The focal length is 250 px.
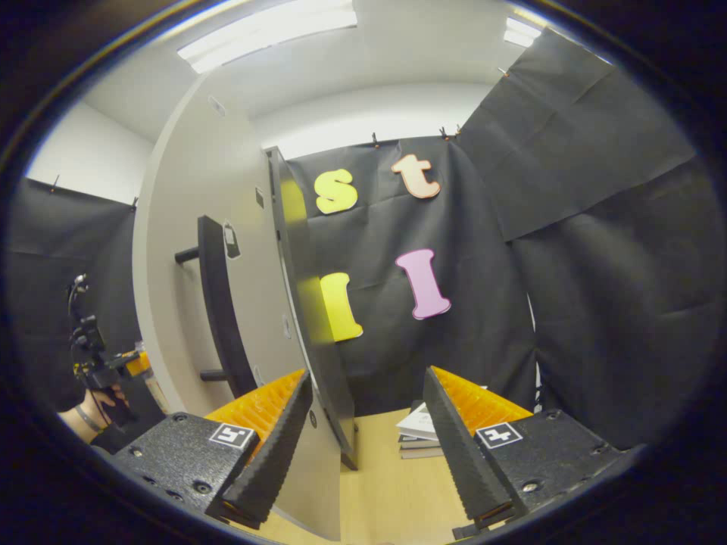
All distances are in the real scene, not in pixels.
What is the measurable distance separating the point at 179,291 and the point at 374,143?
1.246m

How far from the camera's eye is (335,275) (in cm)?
92.8

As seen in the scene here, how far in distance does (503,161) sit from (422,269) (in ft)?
1.983

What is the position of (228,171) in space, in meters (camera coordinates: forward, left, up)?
(0.243, 0.168, 0.144)

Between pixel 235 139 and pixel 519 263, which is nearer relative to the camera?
pixel 235 139

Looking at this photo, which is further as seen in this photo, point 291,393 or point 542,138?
point 542,138

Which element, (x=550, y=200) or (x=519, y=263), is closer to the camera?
(x=550, y=200)

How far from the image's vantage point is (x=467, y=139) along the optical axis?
3.018 ft

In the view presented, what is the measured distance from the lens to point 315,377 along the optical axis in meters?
0.402

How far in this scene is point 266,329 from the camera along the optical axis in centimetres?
27.2

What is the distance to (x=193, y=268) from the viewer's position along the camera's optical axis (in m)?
0.146

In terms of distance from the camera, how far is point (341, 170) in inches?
40.73

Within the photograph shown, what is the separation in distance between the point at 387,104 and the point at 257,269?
1.528m

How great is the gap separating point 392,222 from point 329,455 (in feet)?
2.944

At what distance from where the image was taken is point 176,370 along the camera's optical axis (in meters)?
0.096

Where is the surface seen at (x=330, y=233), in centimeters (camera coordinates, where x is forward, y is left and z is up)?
(96.5, 13.4, 18.0)

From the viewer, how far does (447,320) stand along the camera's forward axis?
2.792ft

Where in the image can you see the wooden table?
(387,492)
